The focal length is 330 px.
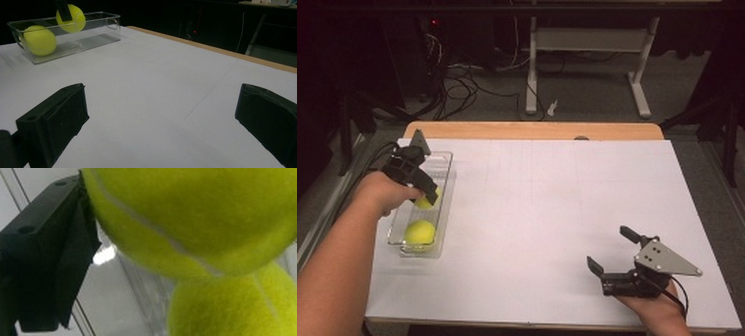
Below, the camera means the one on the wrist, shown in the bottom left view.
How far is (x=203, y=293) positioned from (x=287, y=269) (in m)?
0.077

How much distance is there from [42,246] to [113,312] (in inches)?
5.29

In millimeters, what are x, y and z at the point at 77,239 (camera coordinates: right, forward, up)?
(-19, 93, 4)

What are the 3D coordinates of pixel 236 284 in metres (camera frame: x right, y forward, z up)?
(0.038, 0.138, -0.014)

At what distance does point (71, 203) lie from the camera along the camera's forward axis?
3.56 inches

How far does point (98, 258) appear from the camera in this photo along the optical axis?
0.188 m

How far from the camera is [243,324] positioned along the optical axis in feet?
0.445

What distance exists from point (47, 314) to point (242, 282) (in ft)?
0.284

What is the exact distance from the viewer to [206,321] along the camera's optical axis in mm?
142

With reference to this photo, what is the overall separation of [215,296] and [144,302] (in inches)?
2.64

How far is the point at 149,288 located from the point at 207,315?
60 mm

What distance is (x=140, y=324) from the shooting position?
20.6cm

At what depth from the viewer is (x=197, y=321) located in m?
0.145

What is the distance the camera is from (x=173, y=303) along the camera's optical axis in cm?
15.8

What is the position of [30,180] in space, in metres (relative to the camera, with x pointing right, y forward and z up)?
(-0.059, 0.170, 0.037)

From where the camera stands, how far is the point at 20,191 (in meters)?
0.173

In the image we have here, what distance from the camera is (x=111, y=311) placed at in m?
0.202
